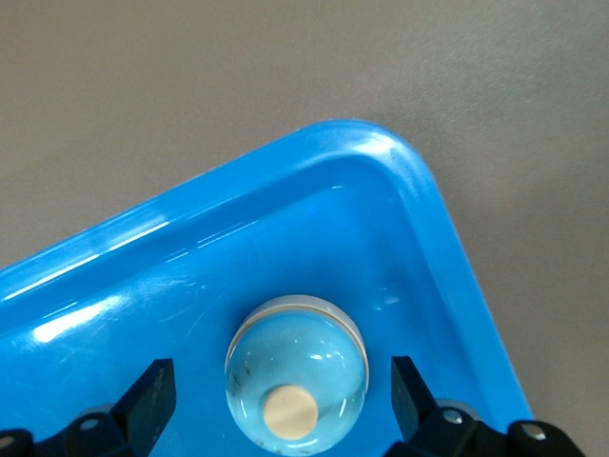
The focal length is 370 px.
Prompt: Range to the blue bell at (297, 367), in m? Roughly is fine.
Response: 0.14 meters

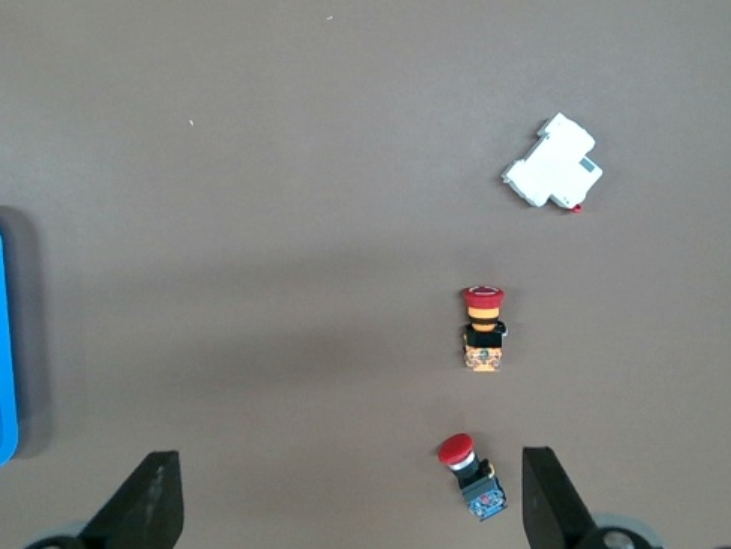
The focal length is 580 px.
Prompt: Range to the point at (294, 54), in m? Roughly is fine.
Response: 0.55 meters

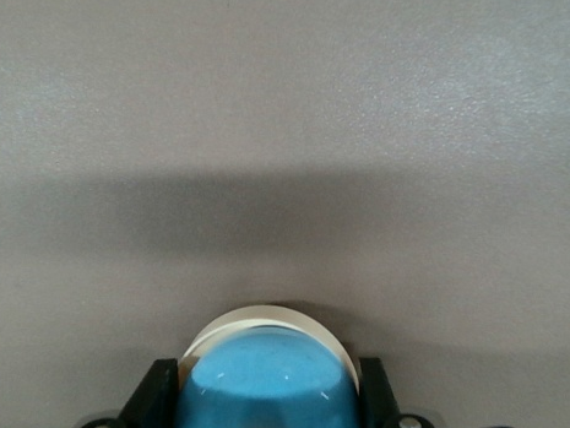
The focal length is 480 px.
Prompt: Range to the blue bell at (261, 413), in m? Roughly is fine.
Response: 0.13 meters

